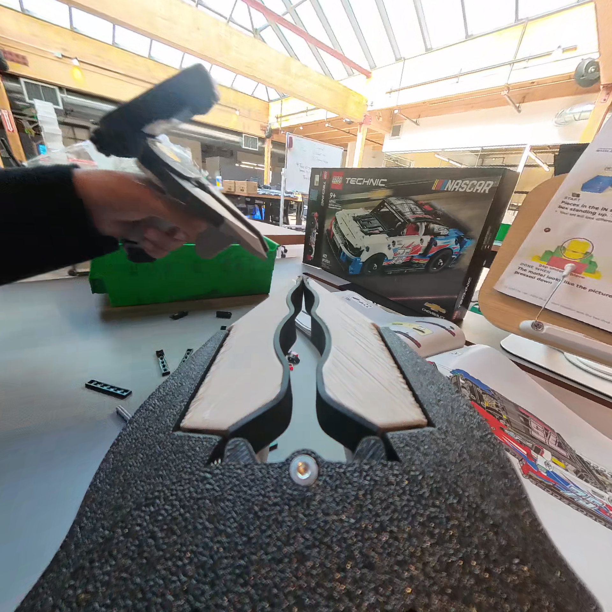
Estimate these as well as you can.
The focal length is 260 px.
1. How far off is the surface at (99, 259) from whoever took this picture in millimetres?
365 millimeters.
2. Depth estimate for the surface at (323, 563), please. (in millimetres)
40 millimeters.
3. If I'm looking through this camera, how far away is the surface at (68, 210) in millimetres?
239 millimeters.
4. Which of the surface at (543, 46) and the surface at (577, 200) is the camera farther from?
The surface at (543, 46).
